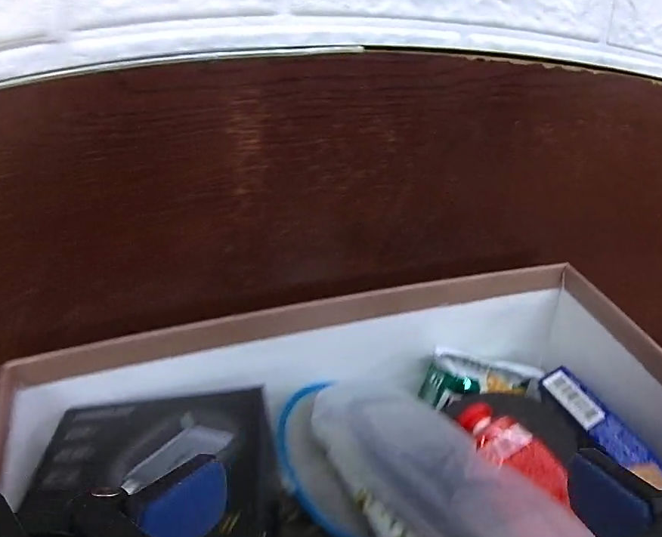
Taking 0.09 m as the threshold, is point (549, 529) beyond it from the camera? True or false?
true

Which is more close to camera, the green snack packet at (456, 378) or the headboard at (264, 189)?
That would be the headboard.

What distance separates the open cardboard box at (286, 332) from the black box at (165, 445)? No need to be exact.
The distance is about 0.08 m.

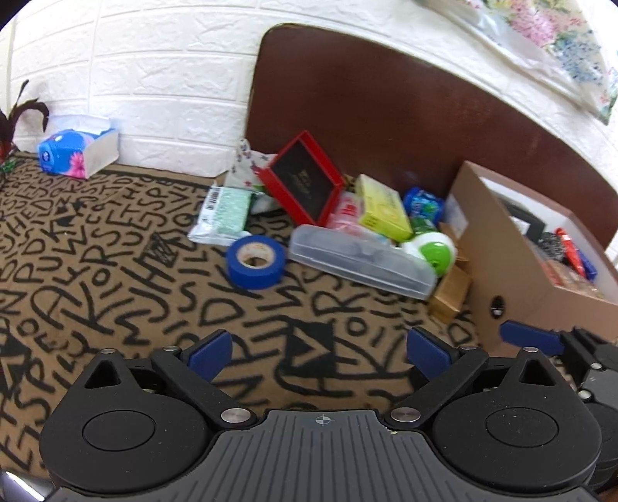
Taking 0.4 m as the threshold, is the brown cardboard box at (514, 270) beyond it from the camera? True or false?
false

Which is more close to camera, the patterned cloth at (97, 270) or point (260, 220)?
That would be the patterned cloth at (97, 270).

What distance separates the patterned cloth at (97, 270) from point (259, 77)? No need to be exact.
The distance is about 0.32 m.

